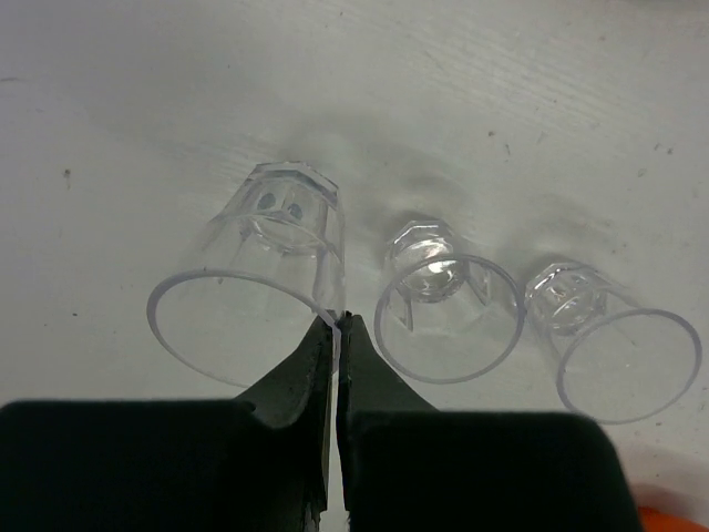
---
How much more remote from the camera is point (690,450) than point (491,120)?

around 0.094 m

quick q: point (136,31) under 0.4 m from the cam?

yes

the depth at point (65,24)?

around 0.199 m

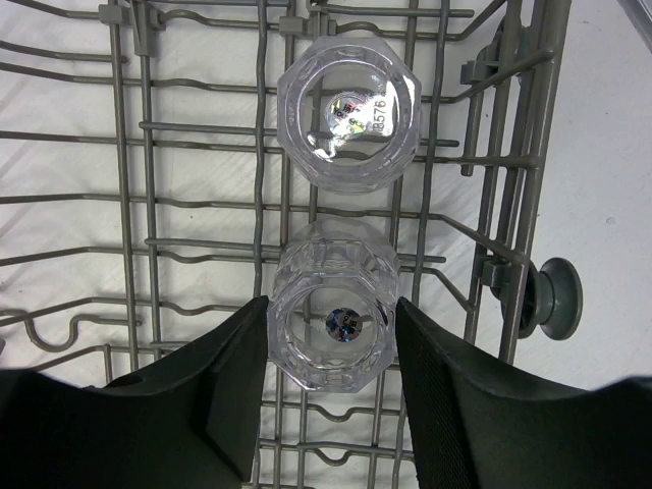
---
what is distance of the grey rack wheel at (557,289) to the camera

around 0.133 m

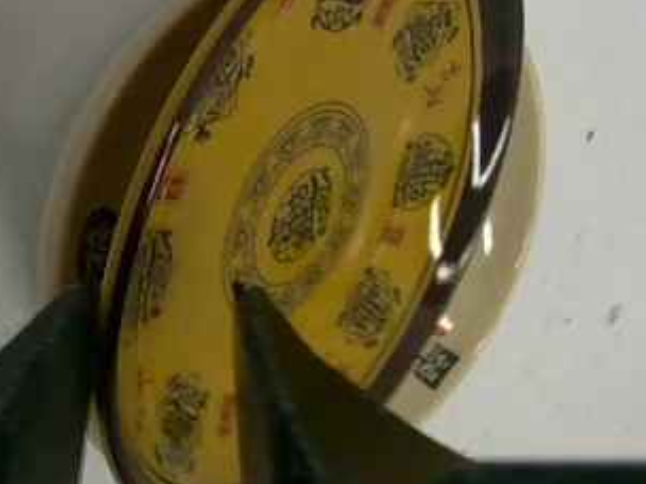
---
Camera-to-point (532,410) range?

around 0.328 m

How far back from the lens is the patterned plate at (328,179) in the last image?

around 0.209 m

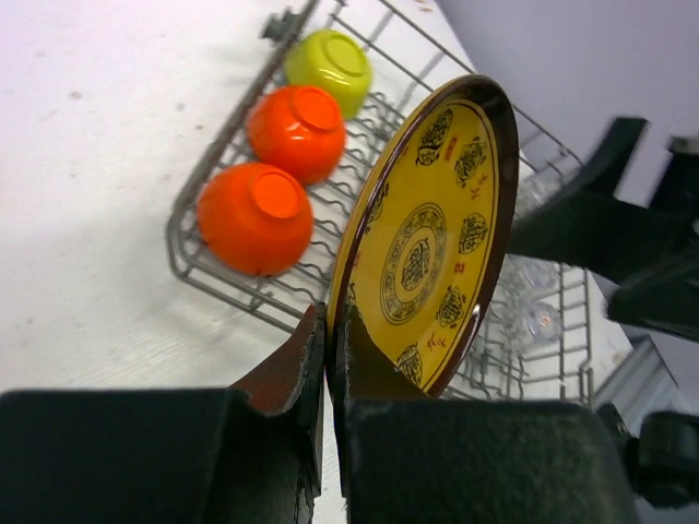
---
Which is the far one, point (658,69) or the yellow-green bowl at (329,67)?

point (658,69)

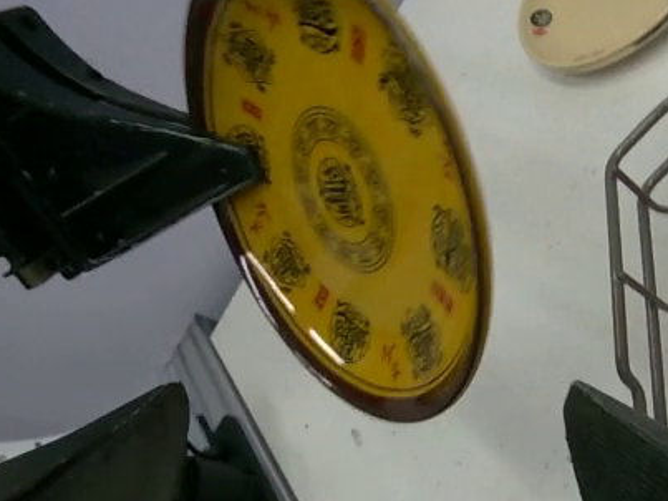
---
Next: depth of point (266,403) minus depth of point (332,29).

around 0.457 m

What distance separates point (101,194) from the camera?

around 0.250 m

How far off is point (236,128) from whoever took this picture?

around 0.245 m

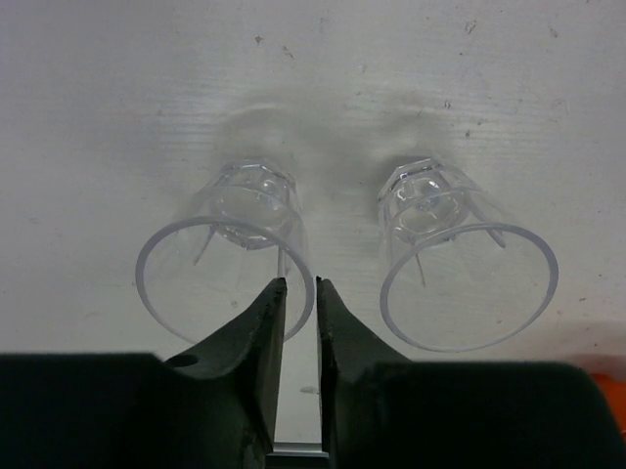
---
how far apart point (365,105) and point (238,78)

around 0.056 m

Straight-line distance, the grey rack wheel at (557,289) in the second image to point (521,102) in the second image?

around 0.062 m

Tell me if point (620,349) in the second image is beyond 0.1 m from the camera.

yes

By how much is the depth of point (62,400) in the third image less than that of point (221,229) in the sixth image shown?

0.101 m

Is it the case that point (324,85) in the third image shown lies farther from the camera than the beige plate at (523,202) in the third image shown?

no

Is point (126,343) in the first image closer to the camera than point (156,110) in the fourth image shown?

yes

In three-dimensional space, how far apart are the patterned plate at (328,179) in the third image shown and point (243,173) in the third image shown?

around 0.028 m

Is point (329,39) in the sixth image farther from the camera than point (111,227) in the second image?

no

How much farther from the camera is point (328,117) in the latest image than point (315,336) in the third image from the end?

0.052 m

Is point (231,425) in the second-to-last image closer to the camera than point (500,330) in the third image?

no

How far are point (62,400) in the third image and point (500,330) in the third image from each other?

around 0.217 m

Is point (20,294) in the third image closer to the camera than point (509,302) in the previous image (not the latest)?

yes

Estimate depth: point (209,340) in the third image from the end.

around 0.363 m

